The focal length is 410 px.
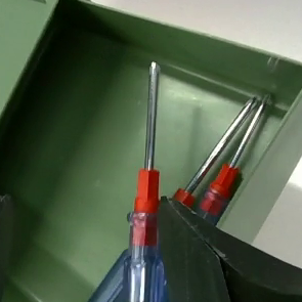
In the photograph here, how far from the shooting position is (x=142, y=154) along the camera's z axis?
0.815 feet

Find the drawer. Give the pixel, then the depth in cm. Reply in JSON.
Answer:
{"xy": [66, 141], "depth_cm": 27.3}

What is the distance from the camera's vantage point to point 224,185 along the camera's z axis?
0.708 feet

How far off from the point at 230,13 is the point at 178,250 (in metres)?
0.35

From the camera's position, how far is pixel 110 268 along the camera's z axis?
8.92 inches

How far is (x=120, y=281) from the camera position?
0.714 feet

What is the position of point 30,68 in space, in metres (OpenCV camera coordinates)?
(-0.068, -0.046, 0.221)

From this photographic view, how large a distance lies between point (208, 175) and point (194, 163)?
0.01 meters

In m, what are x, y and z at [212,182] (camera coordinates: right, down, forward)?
(0.032, 0.017, 0.222)

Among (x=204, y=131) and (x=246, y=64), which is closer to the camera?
(x=246, y=64)

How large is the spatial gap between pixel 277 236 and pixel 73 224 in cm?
17.6

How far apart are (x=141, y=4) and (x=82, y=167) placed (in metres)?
0.28

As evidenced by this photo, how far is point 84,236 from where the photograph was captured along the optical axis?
0.25 metres

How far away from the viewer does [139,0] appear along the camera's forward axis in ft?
1.56

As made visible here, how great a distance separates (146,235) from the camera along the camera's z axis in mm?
200

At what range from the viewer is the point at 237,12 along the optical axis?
0.41 metres

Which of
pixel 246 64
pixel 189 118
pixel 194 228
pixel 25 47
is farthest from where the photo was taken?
pixel 189 118

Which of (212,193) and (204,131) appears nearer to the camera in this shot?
(212,193)
